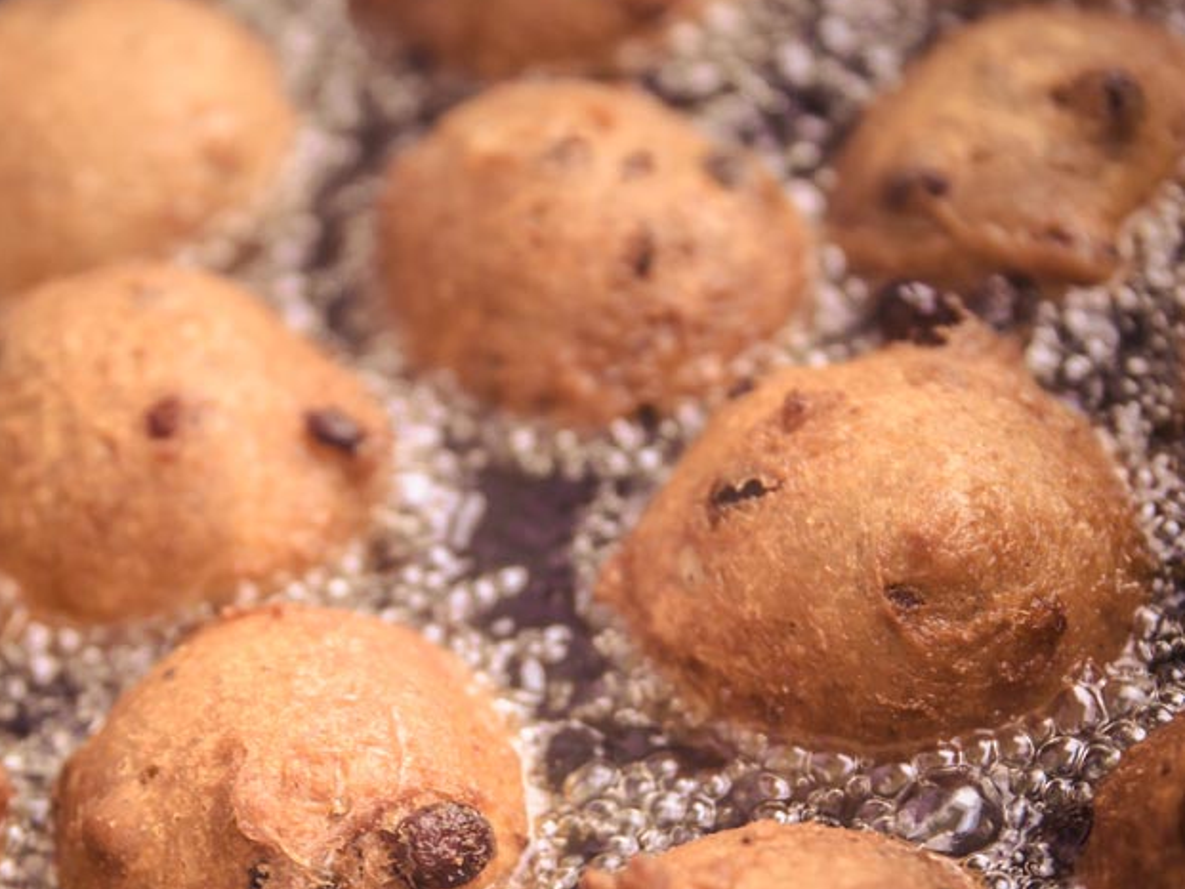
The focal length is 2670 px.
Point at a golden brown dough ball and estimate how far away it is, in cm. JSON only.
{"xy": [884, 552], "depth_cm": 32.5}
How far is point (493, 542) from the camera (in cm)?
37.1
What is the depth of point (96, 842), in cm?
32.9
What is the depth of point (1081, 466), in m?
0.34
